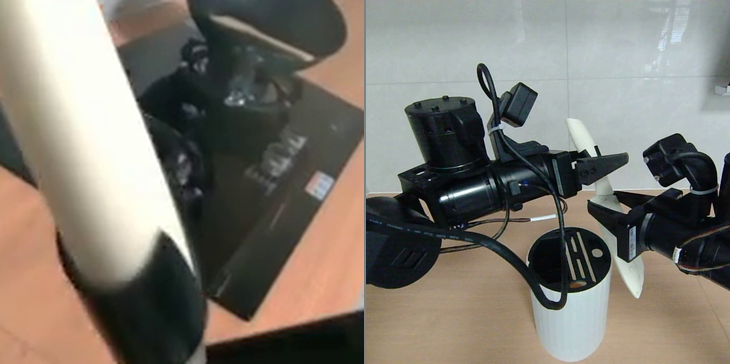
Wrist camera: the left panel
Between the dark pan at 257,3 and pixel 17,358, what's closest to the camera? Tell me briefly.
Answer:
Closer: pixel 17,358
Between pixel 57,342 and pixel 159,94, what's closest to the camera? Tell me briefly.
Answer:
Closer: pixel 57,342
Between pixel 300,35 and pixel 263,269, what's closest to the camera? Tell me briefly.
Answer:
Closer: pixel 263,269
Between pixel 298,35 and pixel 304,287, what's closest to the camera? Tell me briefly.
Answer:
Closer: pixel 304,287
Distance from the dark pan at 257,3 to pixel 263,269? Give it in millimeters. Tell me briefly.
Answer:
Roughly 491 millimeters in a straight line.
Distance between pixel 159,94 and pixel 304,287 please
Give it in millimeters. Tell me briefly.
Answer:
Roughly 347 millimeters.
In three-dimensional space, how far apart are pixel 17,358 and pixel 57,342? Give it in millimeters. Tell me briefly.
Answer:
Approximately 45 millimeters.
